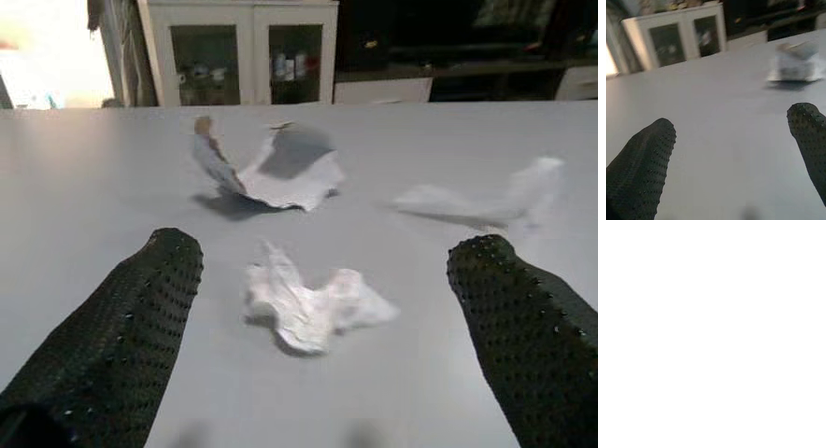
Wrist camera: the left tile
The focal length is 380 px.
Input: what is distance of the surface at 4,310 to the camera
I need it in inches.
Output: approx. 9.5 inches
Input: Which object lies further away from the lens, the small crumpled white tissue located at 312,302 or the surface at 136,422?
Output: the small crumpled white tissue located at 312,302
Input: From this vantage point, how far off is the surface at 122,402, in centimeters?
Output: approx. 6.2 centimeters
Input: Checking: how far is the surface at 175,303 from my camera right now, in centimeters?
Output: approx. 8.4 centimeters
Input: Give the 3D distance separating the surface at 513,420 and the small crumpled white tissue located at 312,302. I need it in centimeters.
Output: approx. 16.4 centimeters
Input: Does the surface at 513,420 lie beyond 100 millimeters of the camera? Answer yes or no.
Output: no
